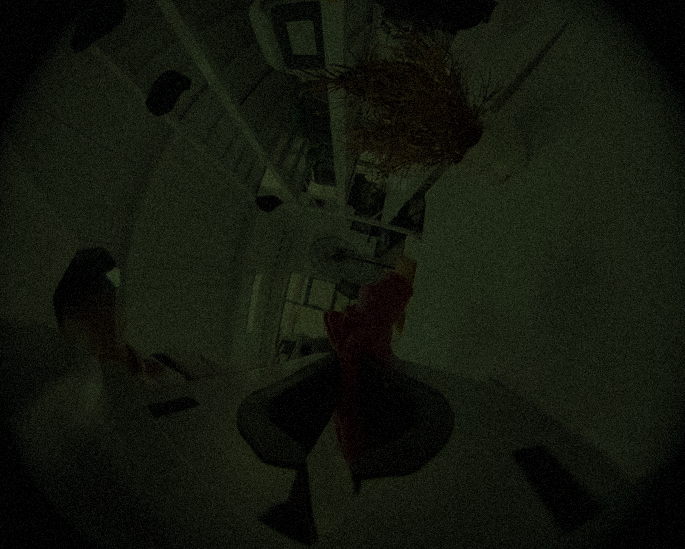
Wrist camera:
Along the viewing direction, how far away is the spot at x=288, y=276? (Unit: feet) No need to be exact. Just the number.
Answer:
15
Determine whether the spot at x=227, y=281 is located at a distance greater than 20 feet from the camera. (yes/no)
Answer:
no
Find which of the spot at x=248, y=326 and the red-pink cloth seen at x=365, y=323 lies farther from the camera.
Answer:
spot at x=248, y=326
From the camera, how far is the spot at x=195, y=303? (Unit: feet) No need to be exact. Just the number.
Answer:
6
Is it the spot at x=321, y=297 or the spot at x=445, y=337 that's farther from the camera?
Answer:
spot at x=321, y=297
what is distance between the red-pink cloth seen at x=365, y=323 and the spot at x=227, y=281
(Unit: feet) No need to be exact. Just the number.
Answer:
11
